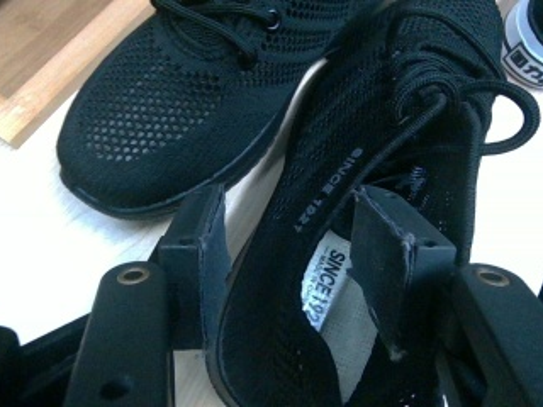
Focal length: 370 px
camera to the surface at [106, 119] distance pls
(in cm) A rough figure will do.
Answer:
Depth: 17 centimetres.
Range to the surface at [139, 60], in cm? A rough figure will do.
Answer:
Depth: 17 centimetres.
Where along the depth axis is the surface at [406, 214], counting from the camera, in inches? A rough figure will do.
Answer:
I'd say 3 inches.
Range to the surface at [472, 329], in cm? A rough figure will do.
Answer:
Estimated at 6 centimetres.
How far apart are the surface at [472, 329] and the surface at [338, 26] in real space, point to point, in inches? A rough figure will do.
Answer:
It's about 7 inches.
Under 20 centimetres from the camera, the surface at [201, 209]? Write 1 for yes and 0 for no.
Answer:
1
